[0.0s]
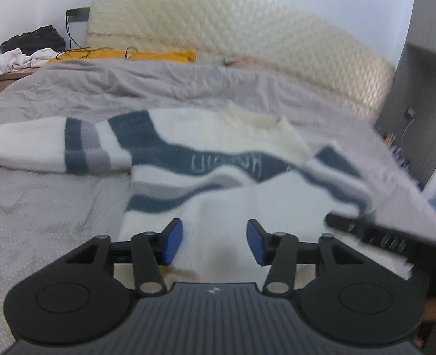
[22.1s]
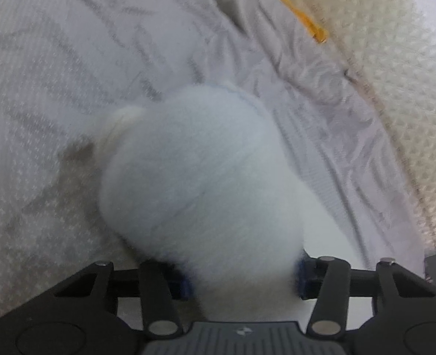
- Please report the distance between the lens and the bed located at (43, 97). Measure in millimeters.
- around 158 mm
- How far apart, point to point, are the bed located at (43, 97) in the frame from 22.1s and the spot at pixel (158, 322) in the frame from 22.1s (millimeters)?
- around 169 mm
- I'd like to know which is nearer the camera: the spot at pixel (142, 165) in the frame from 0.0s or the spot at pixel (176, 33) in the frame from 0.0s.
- the spot at pixel (142, 165) in the frame from 0.0s
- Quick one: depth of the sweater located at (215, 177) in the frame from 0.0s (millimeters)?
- around 289 mm
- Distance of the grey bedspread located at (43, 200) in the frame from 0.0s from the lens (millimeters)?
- around 221 mm
